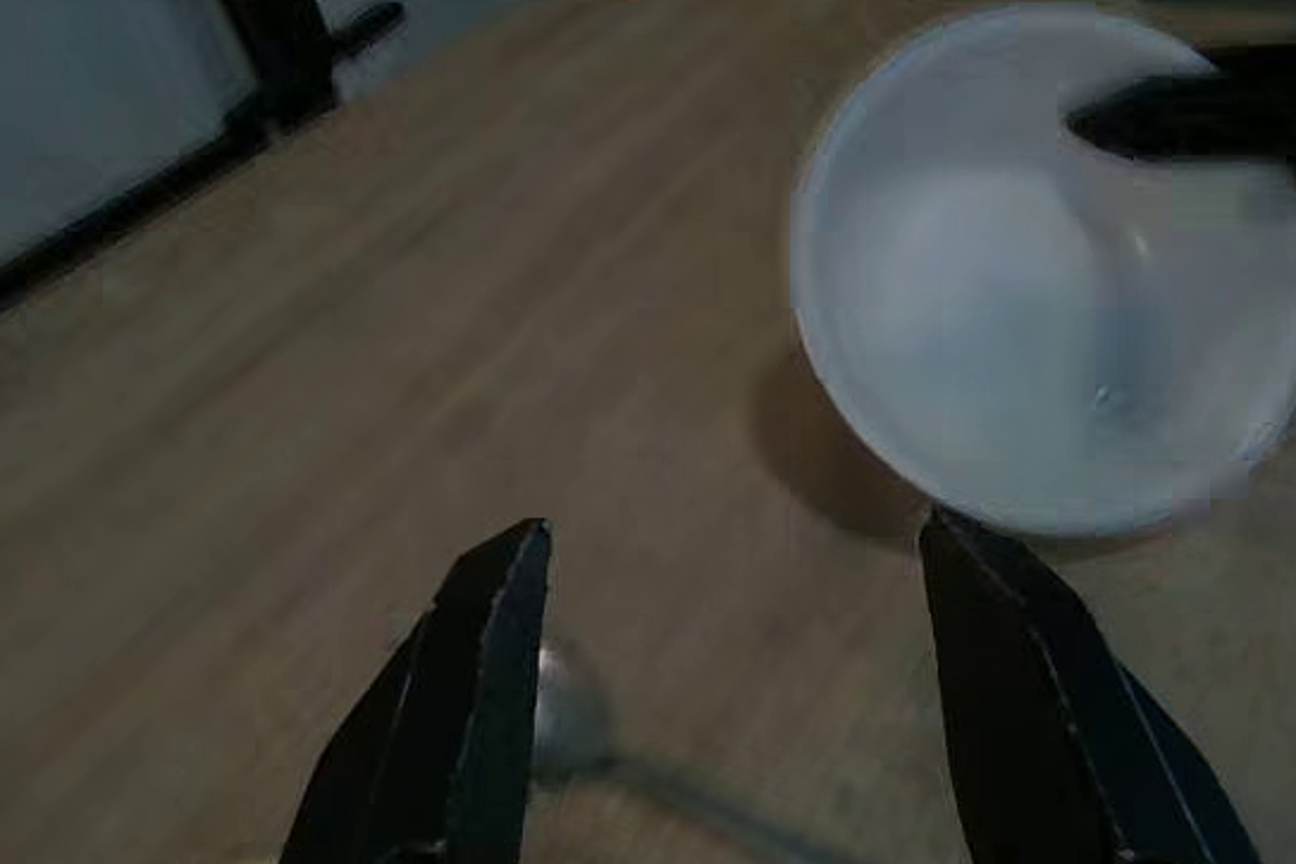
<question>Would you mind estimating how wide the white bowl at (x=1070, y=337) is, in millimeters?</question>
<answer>125 millimeters.</answer>
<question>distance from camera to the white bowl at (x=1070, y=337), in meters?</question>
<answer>0.292 meters.</answer>
